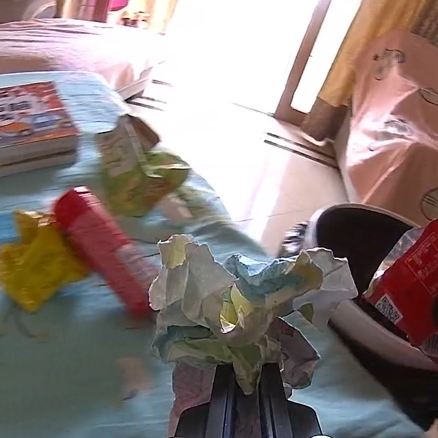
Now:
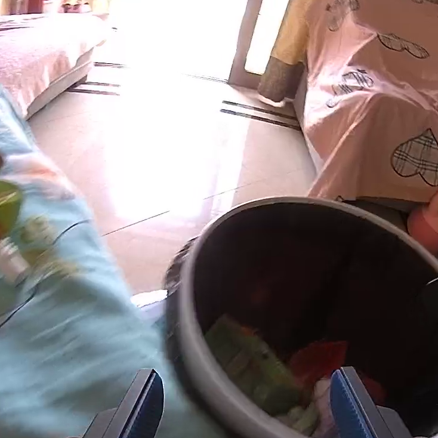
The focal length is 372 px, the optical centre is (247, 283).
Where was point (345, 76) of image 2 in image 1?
[387, 124]
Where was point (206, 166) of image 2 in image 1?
[252, 190]
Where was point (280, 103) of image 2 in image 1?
[322, 142]
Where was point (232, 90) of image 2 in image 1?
[277, 124]
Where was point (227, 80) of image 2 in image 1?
[272, 114]
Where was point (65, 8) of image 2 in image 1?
[124, 21]
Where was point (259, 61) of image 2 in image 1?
[306, 100]
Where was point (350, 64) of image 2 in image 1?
[392, 113]
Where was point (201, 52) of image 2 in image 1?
[251, 84]
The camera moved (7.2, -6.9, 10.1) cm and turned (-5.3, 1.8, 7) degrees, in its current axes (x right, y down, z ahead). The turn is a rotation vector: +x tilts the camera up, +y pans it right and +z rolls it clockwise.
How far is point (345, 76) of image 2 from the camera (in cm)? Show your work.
Same point in image 1: (387, 124)
Lens distortion: too large to triangulate
Depth ≈ 112.8 cm
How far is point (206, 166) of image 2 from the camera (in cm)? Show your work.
Same point in image 1: (252, 190)
Lens distortion: too large to triangulate
Depth ≈ 136.9 cm
